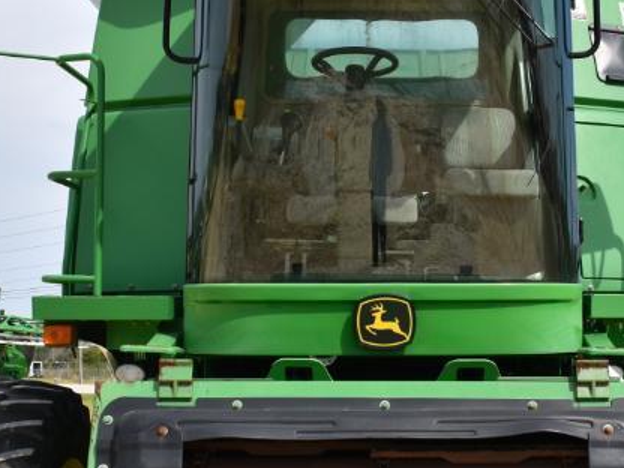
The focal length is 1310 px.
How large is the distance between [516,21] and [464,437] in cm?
160

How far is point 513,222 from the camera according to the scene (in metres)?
4.71

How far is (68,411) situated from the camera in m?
5.34

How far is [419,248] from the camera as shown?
184 inches

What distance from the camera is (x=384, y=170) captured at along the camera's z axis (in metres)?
4.75

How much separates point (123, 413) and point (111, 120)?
8.09 ft

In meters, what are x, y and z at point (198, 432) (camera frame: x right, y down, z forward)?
(-0.35, 0.62, 4.13)

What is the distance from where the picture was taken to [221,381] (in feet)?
14.2

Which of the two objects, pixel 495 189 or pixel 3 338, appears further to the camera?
pixel 3 338

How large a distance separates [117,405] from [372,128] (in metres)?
1.38

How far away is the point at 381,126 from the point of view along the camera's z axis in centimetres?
480

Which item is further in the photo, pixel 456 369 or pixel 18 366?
pixel 18 366

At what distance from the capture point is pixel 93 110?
252 inches

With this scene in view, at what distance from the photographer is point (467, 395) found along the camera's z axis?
4.17 m

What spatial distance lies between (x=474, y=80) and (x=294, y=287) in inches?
40.1

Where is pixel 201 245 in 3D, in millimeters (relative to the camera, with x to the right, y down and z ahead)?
(-404, 42, 4872)

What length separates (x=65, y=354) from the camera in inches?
224

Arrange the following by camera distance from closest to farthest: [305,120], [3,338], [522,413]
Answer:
[522,413]
[305,120]
[3,338]

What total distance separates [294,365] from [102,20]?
268 centimetres

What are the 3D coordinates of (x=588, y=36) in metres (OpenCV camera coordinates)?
(1.36, -0.97, 6.34)

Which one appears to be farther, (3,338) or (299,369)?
(3,338)

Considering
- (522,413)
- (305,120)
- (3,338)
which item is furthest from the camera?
(3,338)

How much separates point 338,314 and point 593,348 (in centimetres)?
90
